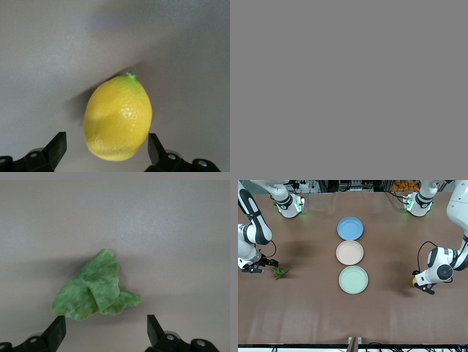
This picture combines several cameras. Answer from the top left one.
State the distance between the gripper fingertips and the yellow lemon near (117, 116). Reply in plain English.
From the fingertips, the distance to the yellow lemon near (117, 116) comes to 2.2 inches.

